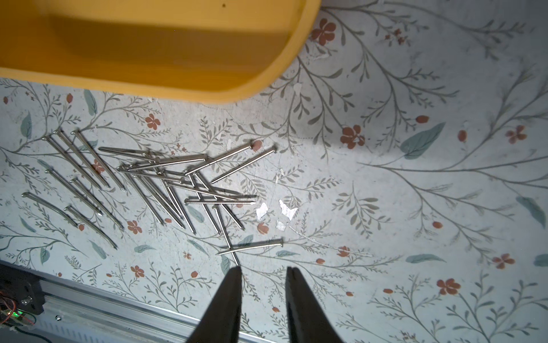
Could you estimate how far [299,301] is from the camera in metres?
0.070

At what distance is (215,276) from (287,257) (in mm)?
92

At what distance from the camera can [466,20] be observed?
4.95 inches

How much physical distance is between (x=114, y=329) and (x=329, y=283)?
326mm

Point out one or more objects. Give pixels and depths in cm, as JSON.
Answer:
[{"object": "nails", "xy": [165, 181], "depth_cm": 19.7}]

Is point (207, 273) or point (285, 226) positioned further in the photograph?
point (207, 273)

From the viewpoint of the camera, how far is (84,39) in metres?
0.168

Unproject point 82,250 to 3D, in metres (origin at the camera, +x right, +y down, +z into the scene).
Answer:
(-0.243, 0.102, 0.252)

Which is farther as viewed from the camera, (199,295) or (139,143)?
(199,295)

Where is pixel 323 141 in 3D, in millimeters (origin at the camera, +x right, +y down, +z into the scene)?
(49, -21, 162)

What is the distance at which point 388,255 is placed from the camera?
0.602 ft

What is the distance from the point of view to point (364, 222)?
0.178 m

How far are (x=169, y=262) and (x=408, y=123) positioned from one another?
0.280m

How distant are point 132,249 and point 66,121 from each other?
14.9 cm

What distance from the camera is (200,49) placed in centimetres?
15.5

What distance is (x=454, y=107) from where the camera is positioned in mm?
140

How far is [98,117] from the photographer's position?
192mm

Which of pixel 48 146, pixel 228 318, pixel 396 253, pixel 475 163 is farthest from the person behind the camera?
pixel 48 146
